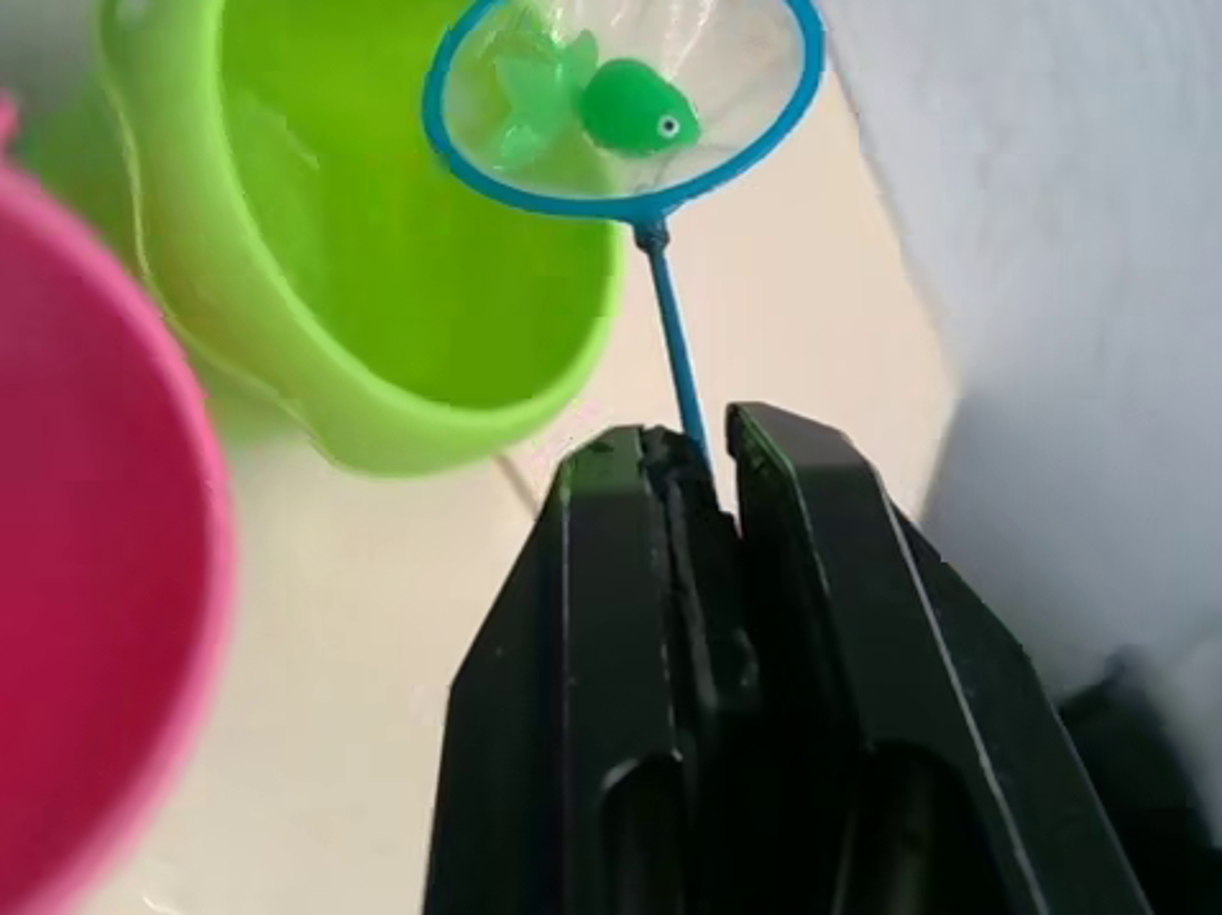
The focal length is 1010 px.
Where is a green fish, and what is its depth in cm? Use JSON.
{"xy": [625, 103], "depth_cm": 18.8}
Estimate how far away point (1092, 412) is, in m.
0.621
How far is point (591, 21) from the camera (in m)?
0.192
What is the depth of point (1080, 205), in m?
0.544
